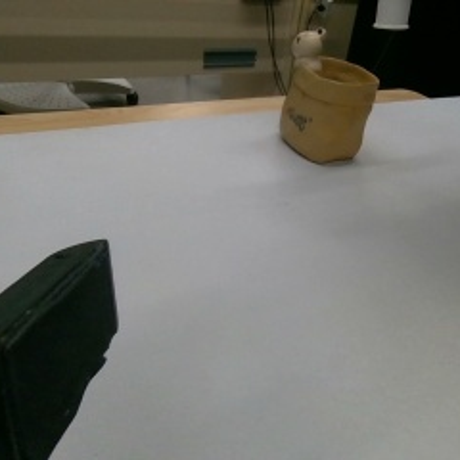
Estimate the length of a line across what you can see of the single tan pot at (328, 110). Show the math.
Actual size ≈ 8.1 cm
Edge pixels: (286, 90), (373, 104)
Size in the image = √((373 − 286)² + (104 − 90)²) = 88 px
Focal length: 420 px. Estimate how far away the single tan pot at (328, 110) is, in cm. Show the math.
Depth = focal length × actual size / size in the image = 420 × 8.1 / 88 = 38.7 cm
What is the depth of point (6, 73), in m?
1.227
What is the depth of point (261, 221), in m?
0.304
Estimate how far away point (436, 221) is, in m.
0.333
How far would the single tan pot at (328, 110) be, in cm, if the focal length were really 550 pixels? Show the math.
Depth = focal length × actual size / size in the image = 550 × 8.1 / 88 = 50.6 cm
